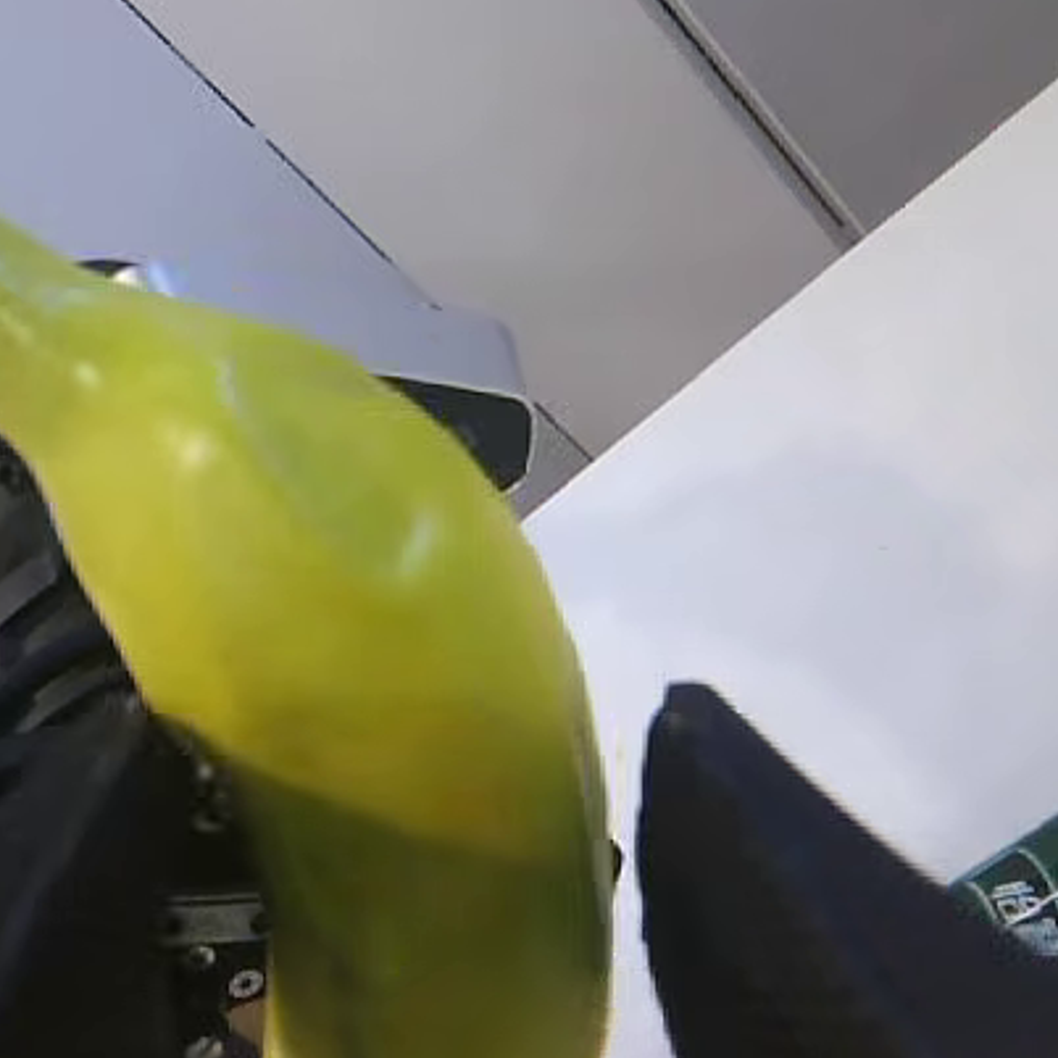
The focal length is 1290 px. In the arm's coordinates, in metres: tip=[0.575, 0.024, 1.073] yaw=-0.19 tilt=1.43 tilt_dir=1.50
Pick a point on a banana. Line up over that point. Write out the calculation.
Banana: pixel (325, 659)
Going straight down, the gripper lands at: (392, 724)
Error right in the image ≈ 0.007 m, after correcting for the viewing angle (in raw pixels, the point is left of the landing spot)
Error up in the image ≈ -0.009 m, after correcting for the viewing angle (in raw pixels, the point is above the landing spot)
Image right, in the arm's axes = (cos(yaw), sin(yaw)) = (cos(-0.19), sin(-0.19)) = (0.982, -0.189)
Image up, in the arm's axes = (-sin(yaw), cos(yaw)) = (0.189, 0.982)
Move = error right · image right + error up · image up = 0.007 · (0.982, -0.189) + (-0.009) · (0.189, 0.982) = (0.005, -0.010) m
New position = tip + move = (0.575, 0.024) + (0.005, -0.010) = (0.580, 0.014) m
Length of the move = √(0.005² + (-0.010)²) = 0.011 m
Lined up before the move (within 0.02 m)? 0.011 < 0.02, so yes
